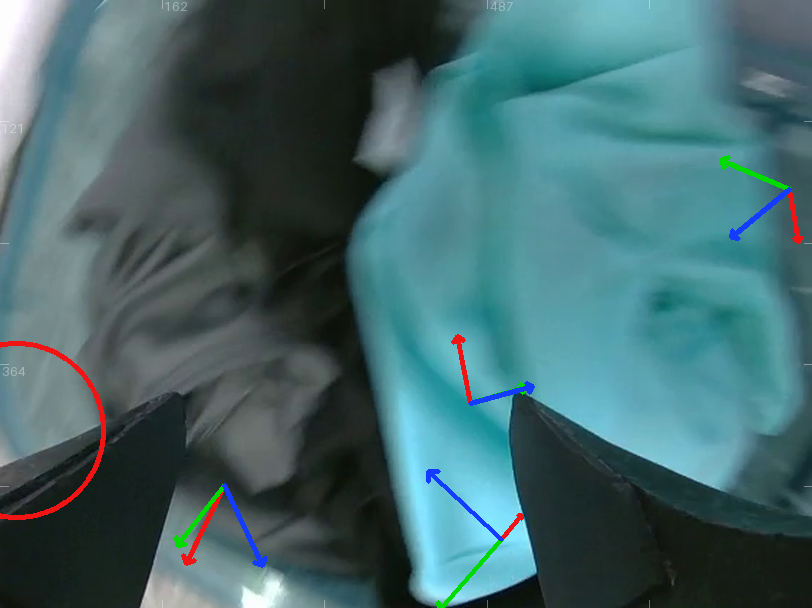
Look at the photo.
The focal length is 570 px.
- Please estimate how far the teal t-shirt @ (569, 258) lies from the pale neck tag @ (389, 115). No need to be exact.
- About 79 millimeters.
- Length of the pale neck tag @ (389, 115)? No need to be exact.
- Around 38 millimeters long.
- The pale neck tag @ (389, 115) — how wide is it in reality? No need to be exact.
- Somewhere near 17 millimeters.
